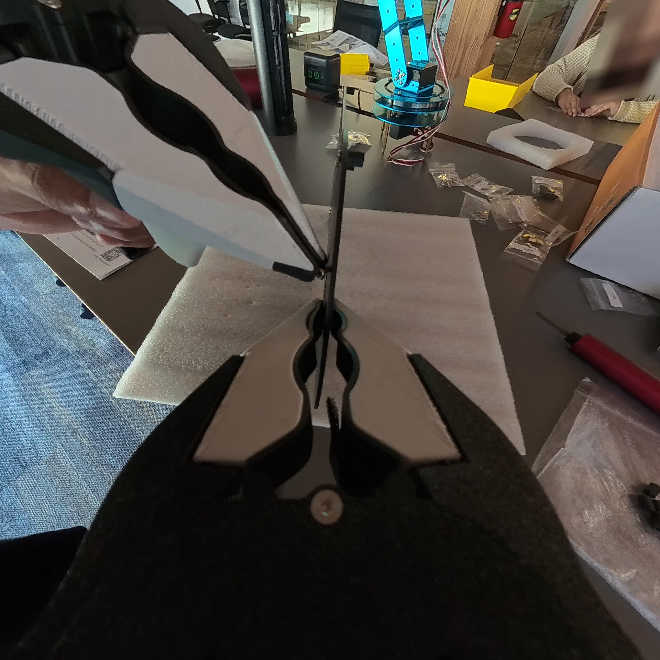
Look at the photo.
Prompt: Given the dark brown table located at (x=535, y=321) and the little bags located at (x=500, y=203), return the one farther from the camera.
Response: little bags

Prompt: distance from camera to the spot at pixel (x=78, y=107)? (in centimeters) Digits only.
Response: 8

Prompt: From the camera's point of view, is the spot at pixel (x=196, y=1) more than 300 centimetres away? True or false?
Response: true

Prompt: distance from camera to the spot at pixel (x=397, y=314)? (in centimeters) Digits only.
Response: 26

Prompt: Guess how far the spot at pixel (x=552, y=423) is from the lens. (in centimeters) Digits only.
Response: 21

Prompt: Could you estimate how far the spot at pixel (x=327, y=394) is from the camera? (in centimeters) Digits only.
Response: 22

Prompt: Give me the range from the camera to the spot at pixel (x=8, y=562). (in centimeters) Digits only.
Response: 21

